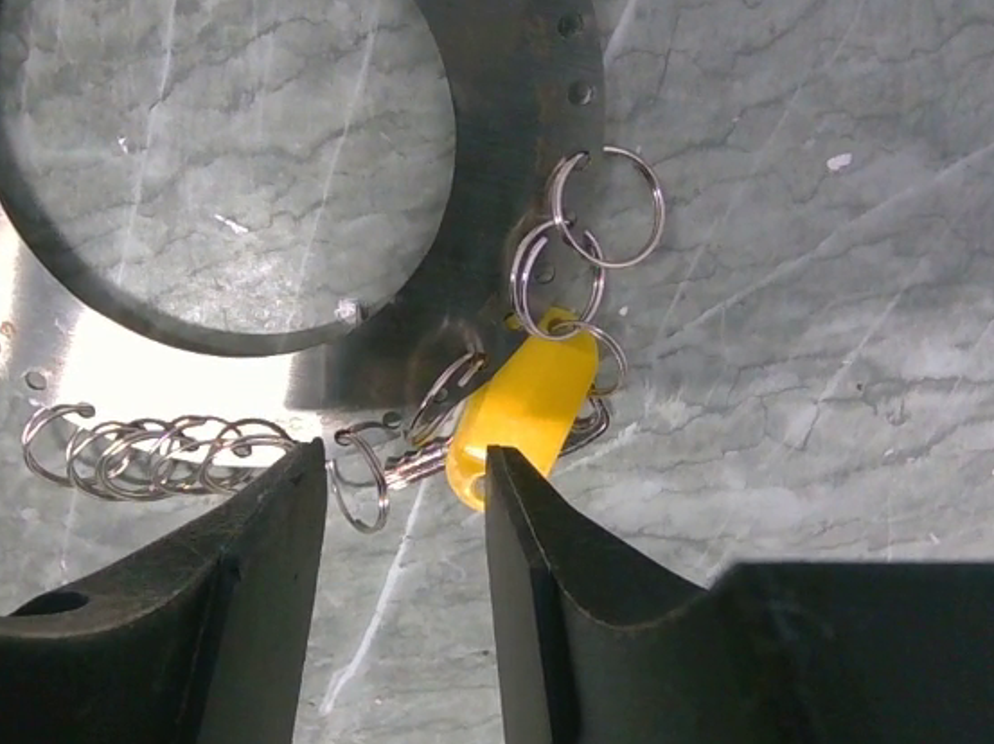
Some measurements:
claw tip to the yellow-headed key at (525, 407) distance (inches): 1.0
